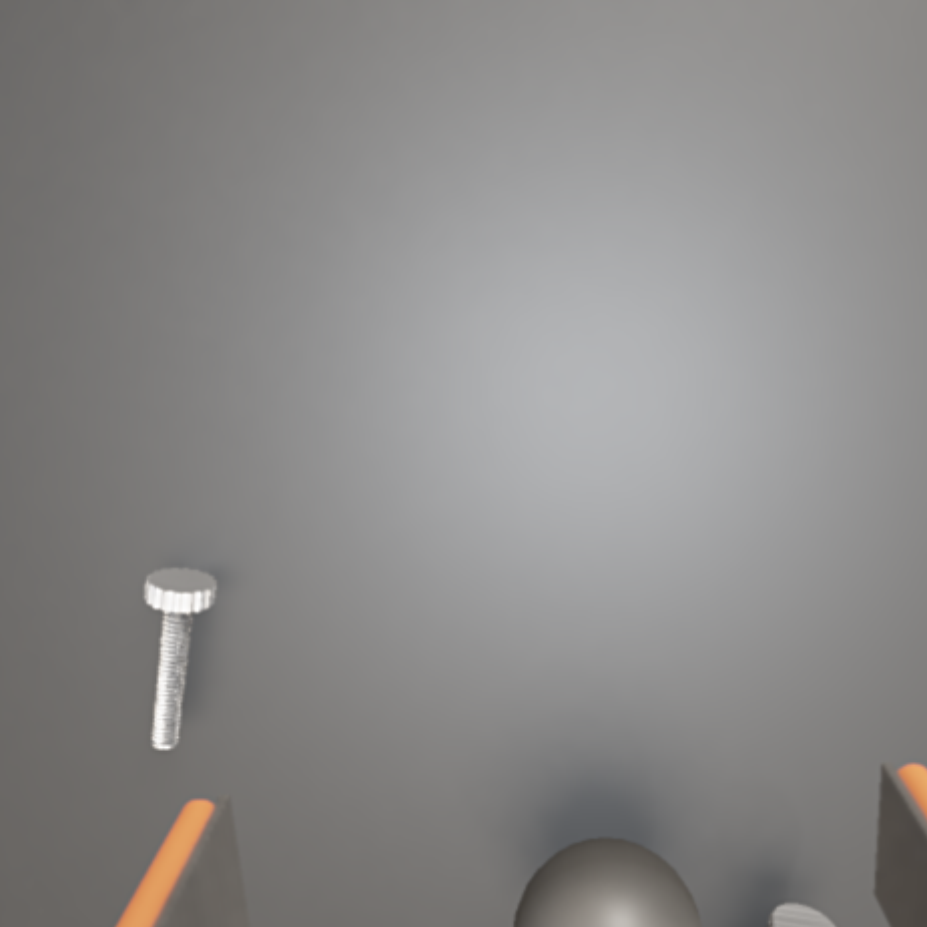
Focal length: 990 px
**Question:** the move, not forward, that aims the claw at the ball at x=606, y=909, in cm?
**Answer:** Right by 1.2 cm / down by 7.0 cm.

**Question:** The bolt at x=179, y=604 right of the gripper? Answer yes or no.
**Answer:** No.

**Question:** From the camera, how far is the ball at x=606, y=909, in cm?
**Answer:** 20.6 cm.

**Question:** To aim the TCP right at the spot at pixel x=751, y=127, is that up or down in the image?
**Answer:** Up.

**Question:** In a straight line, how far is the spot at pixel x=109, y=661 from the fingertips, in cm?
**Answer:** 15.1 cm.

**Question:** Which way to the spot at pixel x=751, y=127 from the tool tip, left or right?
**Answer:** Right.

**Question:** Find the depth of the bolt at x=179, y=604. (Unit: cm)
**Answer:** 20.8 cm.

**Question:** After going 30 cm forward, am I still short of the spot at pixel x=751, y=127? Answer yes or no.
**Answer:** No.

